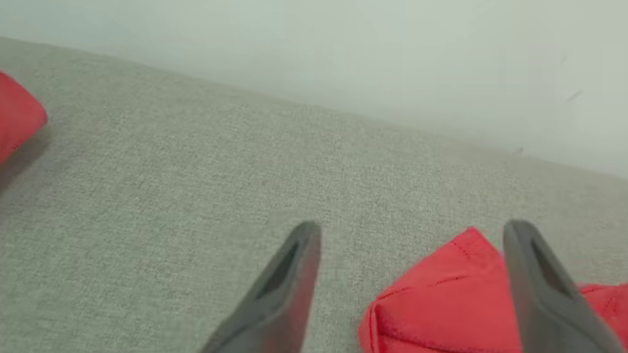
**what depth is the spot at pixel (480,107) at
A: 508 mm B: 766 mm**
A

**what depth is the spot at pixel (626,172) at
A: 331 mm B: 137 mm C: 213 mm D: 515 mm**
D

**what depth is the spot at pixel (20,9) at
A: 557 mm B: 298 mm C: 1945 mm D: 1041 mm**
A

**what depth is the spot at pixel (180,66) at
A: 558 mm B: 373 mm C: 249 mm D: 167 mm**
A

**what depth is the spot at pixel (602,271) at
A: 249 mm B: 1036 mm C: 644 mm D: 401 mm**
A

**what depth is the spot at pixel (445,30) at
A: 2036 mm B: 974 mm C: 466 mm D: 223 mm**
C

